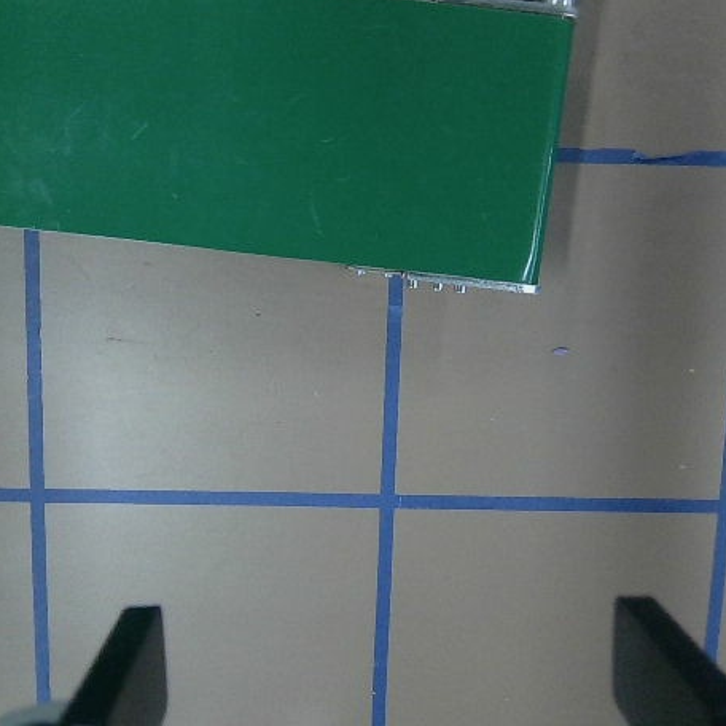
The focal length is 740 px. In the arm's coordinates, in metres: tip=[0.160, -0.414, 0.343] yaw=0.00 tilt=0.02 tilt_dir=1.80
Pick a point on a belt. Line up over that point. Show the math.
Belt: at (182, 105)
Going straight down, the gripper lands at: (349, 388)
Offset right in the image ≈ -0.094 m
Offset up in the image ≈ 0.175 m
Image right, in the arm's axes = (cos(yaw), sin(yaw)) = (cos(0.00), sin(0.00)) = (1.000, 0.000)
Image up, in the arm's axes = (-sin(yaw), cos(yaw)) = (0.000, 1.000)
Move = offset right × image right + offset up × image up = -0.094 × (1.000, 0.000) + 0.175 × (0.000, 1.000) = (-0.094, 0.175) m
Target = tip + move = (0.160, -0.414) + (-0.094, 0.175) = (0.066, -0.239) m
Length of the move = √((-0.094)² + 0.175²) = 0.199 m
Lined up before the move (within 0.02 m)? 0.199 ≥ 0.02, so no
